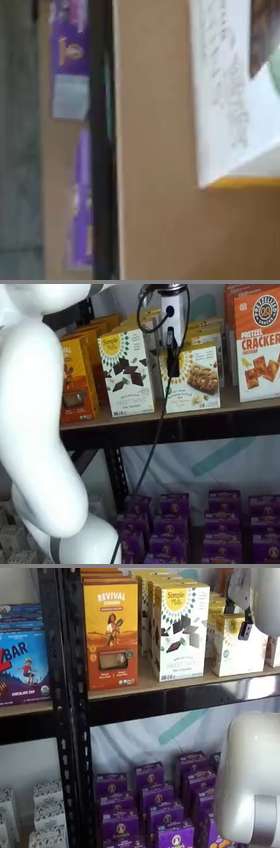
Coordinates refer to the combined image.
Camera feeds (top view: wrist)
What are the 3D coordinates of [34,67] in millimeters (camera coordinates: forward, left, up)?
(1018, 151, 102)

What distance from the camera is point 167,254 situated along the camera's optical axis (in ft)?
0.82

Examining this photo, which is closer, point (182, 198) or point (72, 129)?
point (182, 198)

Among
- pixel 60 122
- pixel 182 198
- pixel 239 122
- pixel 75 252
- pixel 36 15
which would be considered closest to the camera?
pixel 239 122

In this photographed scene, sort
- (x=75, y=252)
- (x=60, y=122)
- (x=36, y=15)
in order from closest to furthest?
(x=75, y=252)
(x=60, y=122)
(x=36, y=15)

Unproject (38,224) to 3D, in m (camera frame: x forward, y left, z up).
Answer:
(0.966, 0.141, -0.117)

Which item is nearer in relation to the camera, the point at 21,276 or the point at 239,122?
the point at 239,122

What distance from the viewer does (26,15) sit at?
1.03 meters

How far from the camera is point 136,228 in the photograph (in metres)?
0.25

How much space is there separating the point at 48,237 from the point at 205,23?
69.1 cm

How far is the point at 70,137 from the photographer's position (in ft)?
3.06

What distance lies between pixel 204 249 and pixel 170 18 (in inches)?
3.48

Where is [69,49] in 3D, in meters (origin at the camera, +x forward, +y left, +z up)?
(0.741, 0.074, 0.093)

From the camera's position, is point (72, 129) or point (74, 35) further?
point (72, 129)

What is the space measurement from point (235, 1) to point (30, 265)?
791mm

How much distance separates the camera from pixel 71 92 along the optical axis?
0.80 metres

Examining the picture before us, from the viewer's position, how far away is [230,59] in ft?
0.71

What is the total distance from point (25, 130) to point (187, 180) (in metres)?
0.76

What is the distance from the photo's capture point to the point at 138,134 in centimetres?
25.9

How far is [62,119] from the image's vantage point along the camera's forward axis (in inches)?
36.58

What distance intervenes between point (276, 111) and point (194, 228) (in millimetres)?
86

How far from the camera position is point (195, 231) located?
0.25m

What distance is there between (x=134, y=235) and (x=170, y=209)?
16mm
